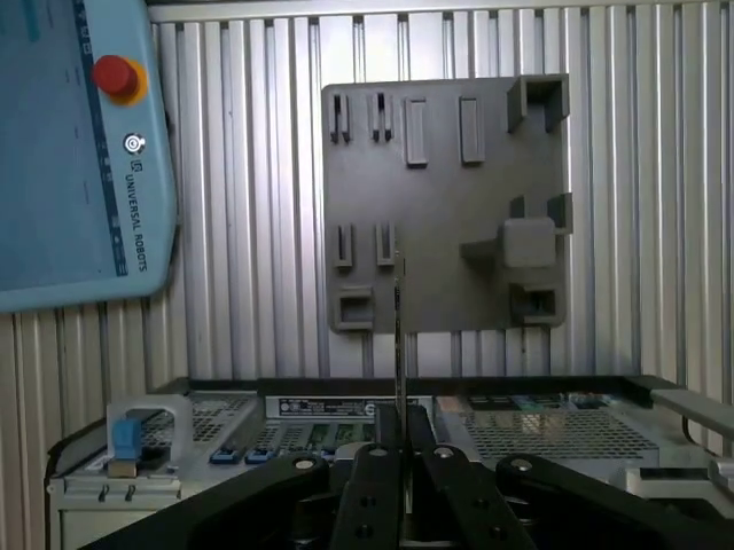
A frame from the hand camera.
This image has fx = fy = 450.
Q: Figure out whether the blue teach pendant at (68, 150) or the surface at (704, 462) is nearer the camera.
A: The surface at (704, 462).
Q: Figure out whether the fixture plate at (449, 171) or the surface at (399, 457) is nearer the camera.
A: The surface at (399, 457).
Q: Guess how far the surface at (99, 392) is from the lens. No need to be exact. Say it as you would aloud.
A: Forty centimetres.
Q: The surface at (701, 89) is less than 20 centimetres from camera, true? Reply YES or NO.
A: NO.
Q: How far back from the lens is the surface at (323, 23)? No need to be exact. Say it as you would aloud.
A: Forty centimetres.
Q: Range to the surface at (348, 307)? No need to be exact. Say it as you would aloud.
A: Thirty-seven centimetres.
